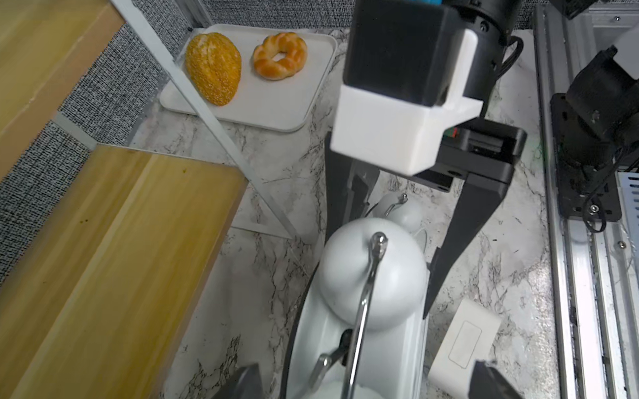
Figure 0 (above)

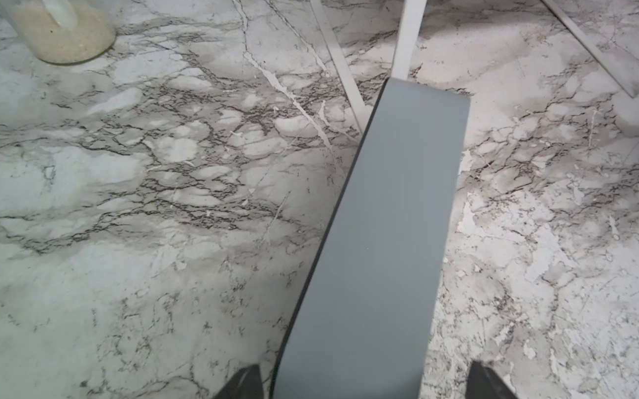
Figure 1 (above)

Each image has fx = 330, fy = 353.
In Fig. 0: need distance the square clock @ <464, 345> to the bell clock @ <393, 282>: 21.5cm
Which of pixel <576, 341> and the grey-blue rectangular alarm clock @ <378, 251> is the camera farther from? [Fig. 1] Pixel <576, 341>
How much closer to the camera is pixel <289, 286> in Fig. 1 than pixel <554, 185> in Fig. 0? 21.3cm
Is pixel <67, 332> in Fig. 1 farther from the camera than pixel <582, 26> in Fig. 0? No
